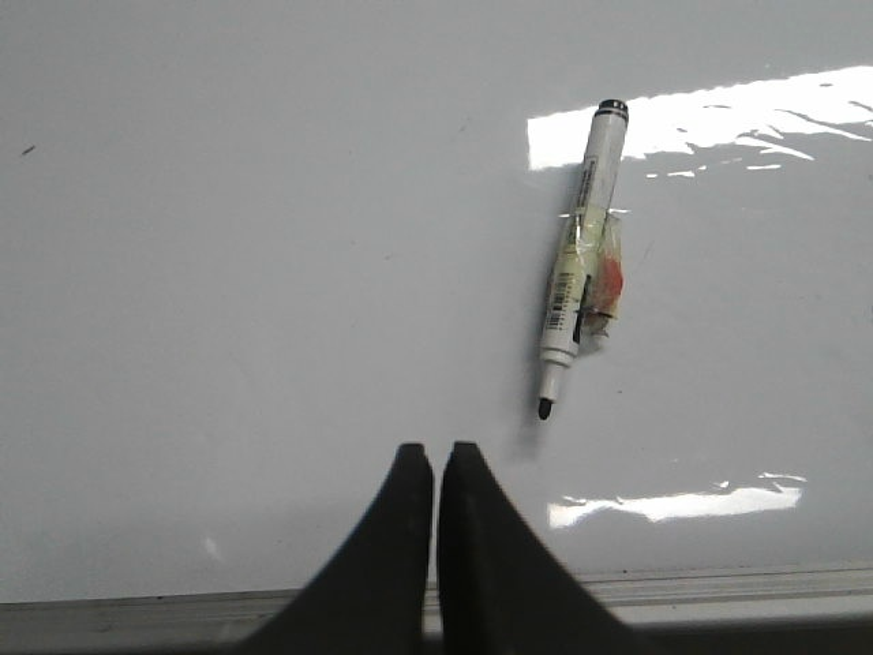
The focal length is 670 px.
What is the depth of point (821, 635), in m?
0.239
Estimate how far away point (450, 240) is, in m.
0.298
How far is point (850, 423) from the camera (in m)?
0.263
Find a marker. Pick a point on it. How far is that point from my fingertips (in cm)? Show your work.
Where the fingertips would meet: pixel (434, 491), depth ≈ 11.6 cm
Marker: pixel (574, 272), depth ≈ 26.2 cm
Forward = object depth - fingertip depth = 26.2 - 11.6 = 14.6 cm
Right of the fingertips ≈ 5.4 cm
Down from the fingertips ≈ -4.4 cm
Distance = √(forward² + right² + down²) = √(14.6² + 5.4² + (-4.4)²) = 16.2 cm
